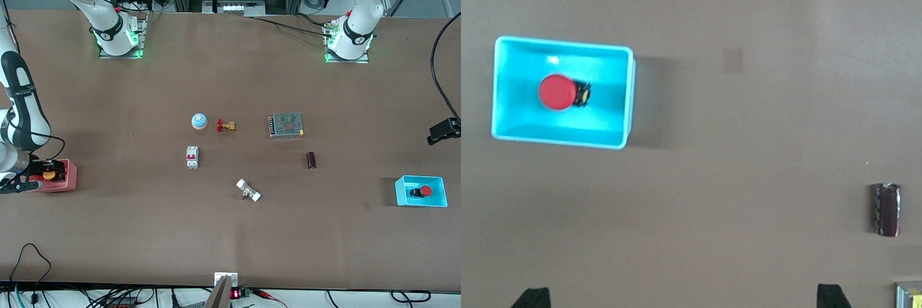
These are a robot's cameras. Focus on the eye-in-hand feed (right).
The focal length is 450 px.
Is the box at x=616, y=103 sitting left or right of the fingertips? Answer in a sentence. From the hand's current position, the box at x=616, y=103 is to the left.
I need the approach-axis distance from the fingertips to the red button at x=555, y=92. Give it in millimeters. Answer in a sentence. Measured along the approach axis, the fingertips are short of the red button at x=555, y=92 by 310 millimeters.
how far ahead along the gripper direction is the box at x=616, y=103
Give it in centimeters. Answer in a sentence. Counting only the direction the gripper points, the box at x=616, y=103 is ahead of the jaw tips by 39.4 centimeters.
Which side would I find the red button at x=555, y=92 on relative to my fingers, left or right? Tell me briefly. The red button at x=555, y=92 lies to the gripper's left.
